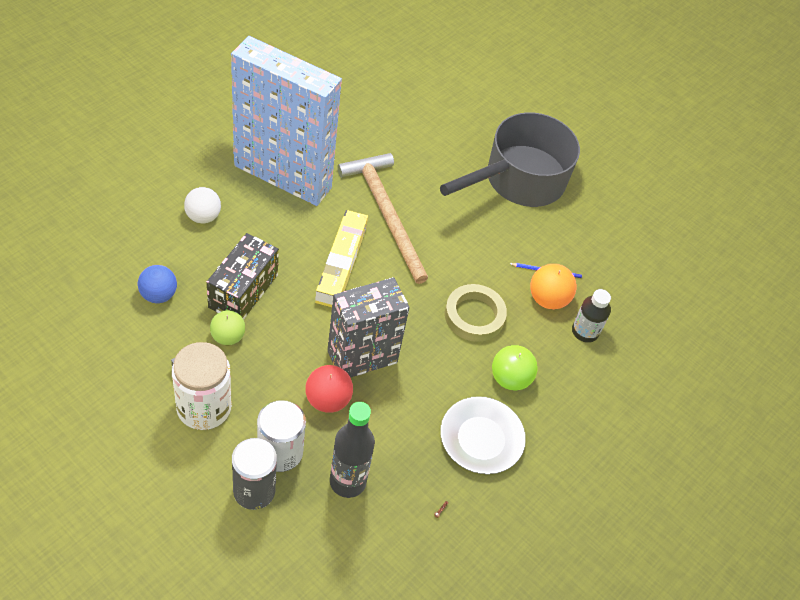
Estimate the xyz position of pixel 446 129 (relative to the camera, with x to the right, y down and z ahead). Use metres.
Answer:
(0.097, -0.356, 2.112)

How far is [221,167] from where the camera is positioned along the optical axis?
6.496ft

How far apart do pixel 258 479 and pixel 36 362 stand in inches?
18.55

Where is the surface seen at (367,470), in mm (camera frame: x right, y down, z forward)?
(-50, 263, 1561)

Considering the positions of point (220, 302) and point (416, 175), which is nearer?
point (220, 302)

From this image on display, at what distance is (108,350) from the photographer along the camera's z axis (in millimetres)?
1716

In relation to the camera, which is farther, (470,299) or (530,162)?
(530,162)

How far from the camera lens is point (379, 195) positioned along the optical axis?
1955 millimetres

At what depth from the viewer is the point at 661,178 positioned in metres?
2.10

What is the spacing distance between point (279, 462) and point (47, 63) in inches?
41.03

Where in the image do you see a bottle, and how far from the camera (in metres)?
[352,453], 1.494 metres

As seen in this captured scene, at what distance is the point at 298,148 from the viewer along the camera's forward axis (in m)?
1.85

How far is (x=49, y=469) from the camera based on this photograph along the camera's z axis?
1.58 metres

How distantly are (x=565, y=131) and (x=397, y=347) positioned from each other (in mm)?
619

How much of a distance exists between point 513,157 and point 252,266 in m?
0.64

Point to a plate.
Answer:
[483,435]

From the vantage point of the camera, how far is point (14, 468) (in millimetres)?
1576

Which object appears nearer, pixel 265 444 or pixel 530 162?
pixel 265 444

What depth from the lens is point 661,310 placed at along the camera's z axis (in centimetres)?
190.3
